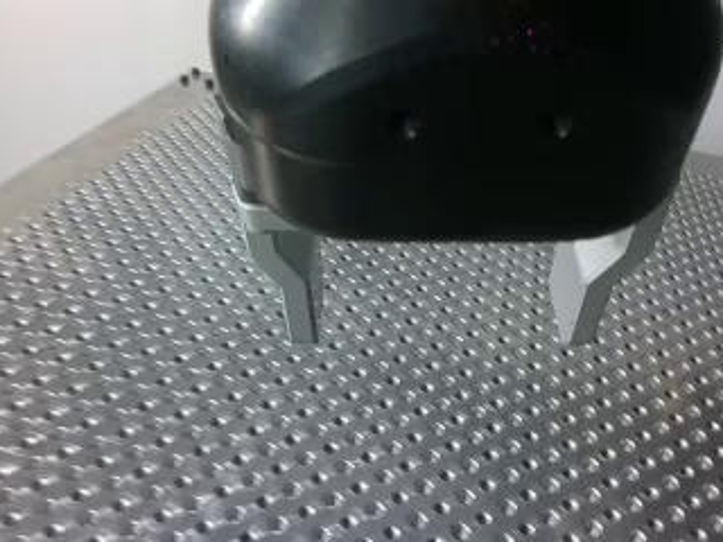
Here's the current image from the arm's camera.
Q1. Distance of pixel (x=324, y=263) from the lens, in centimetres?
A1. 49.3 cm

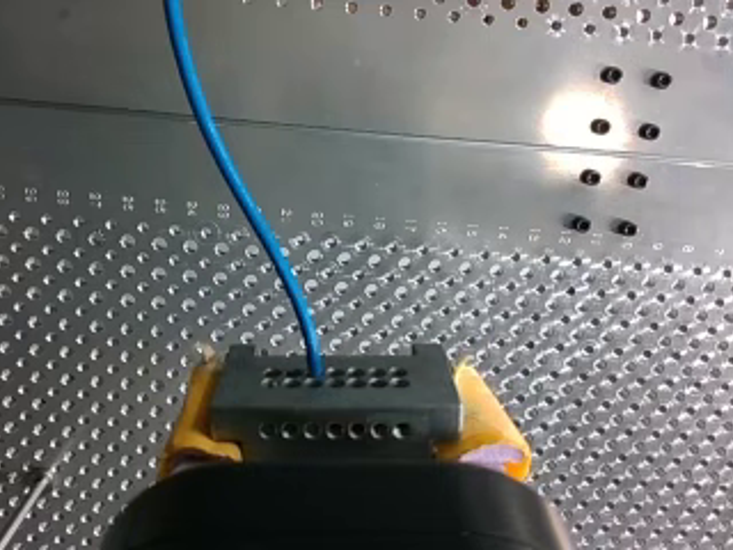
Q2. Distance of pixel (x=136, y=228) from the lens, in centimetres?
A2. 43.2 cm

